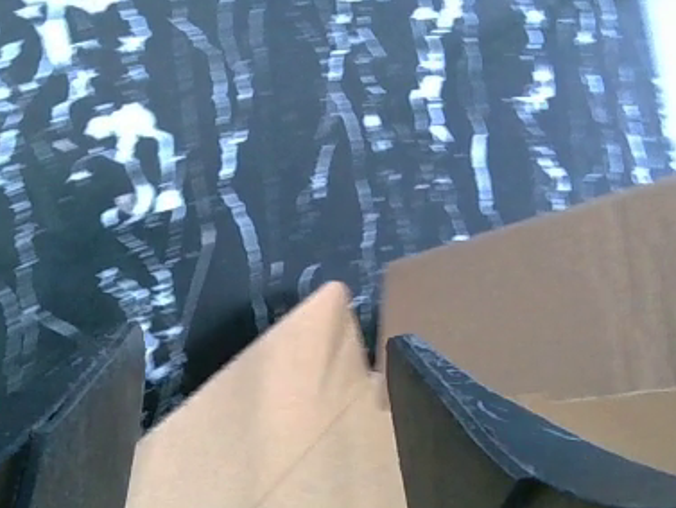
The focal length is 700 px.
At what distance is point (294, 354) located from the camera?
0.860 ft

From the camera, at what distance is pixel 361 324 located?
30.2 centimetres

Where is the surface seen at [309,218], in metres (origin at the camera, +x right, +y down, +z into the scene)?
(-0.012, -0.015, 0.293)

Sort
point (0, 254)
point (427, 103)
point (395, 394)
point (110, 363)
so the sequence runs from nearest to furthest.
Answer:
point (110, 363) < point (395, 394) < point (0, 254) < point (427, 103)

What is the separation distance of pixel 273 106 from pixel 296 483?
151 mm

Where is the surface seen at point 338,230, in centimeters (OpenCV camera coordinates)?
(-0.1, -1.0, 30.4)

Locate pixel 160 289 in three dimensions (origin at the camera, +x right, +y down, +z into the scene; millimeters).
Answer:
(-60, 12, 231)

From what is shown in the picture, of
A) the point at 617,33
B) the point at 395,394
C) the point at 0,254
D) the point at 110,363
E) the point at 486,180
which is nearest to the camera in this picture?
the point at 110,363

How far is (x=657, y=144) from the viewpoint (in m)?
0.645

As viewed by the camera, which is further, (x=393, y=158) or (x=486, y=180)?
(x=486, y=180)

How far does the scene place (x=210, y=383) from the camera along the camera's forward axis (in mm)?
232

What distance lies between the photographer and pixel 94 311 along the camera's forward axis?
0.695 ft

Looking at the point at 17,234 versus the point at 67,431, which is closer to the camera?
the point at 67,431

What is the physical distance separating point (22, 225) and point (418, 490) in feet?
0.468

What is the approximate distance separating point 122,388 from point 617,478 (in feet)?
0.270

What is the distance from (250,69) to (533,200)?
0.226 meters

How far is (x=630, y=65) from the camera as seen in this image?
2.107 feet

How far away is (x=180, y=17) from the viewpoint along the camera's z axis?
265mm

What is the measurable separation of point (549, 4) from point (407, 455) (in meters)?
0.485

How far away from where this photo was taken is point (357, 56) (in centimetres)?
34.4

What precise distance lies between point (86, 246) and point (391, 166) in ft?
0.562

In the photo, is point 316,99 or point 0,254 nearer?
point 0,254

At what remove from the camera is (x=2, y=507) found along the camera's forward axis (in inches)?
2.71
